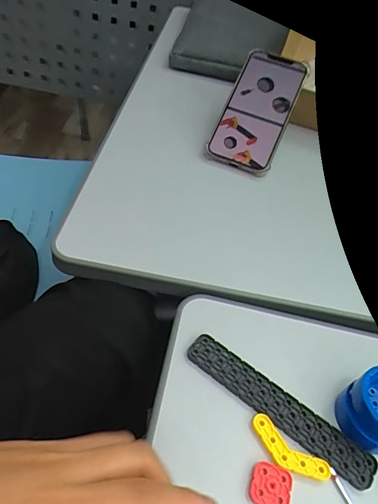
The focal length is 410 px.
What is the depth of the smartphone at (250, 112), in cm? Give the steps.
Opposite edges: (278, 55), (234, 166)
Real span across the line of sight ≈ 15.2 cm
Span in the image = √((278 - 234)² + (166 - 55)²) = 119 px
Distance from the camera = focal length × real span / span in the image = 410 × 15.2 / 119 = 52.4 cm
